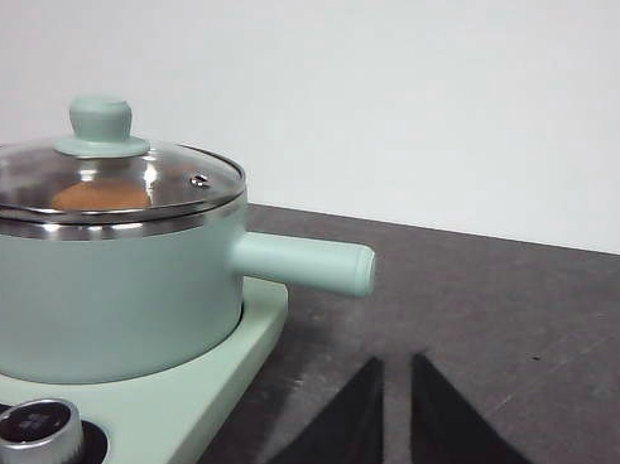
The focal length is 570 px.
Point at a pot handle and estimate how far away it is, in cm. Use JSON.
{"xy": [336, 266], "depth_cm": 32.0}
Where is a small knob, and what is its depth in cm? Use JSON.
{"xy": [35, 436], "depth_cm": 23.0}
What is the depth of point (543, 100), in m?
0.686
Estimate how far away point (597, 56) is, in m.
0.661
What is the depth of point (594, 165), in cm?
70.1
